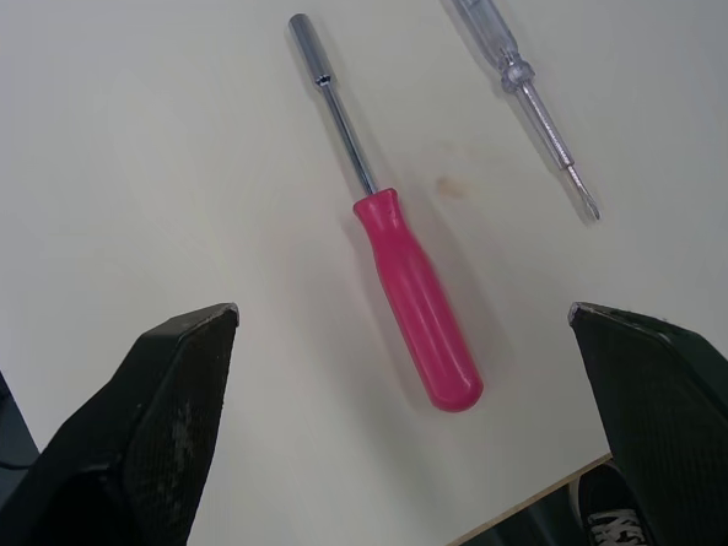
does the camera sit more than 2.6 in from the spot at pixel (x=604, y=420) yes
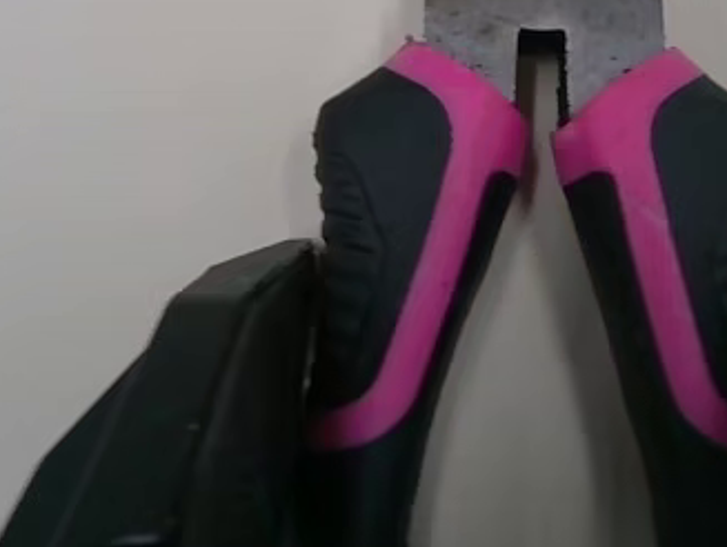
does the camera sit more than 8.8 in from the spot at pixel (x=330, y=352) no
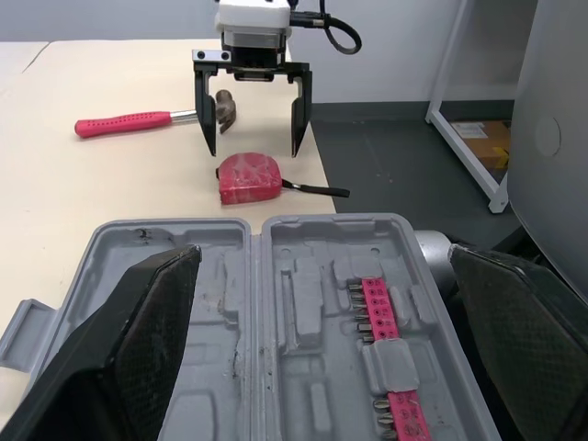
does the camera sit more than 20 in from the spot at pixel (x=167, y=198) no
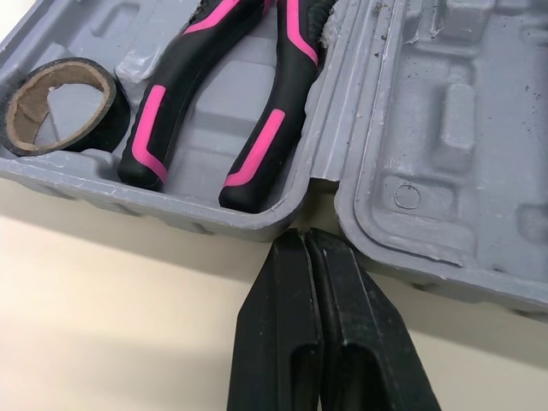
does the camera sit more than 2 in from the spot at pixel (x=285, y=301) yes
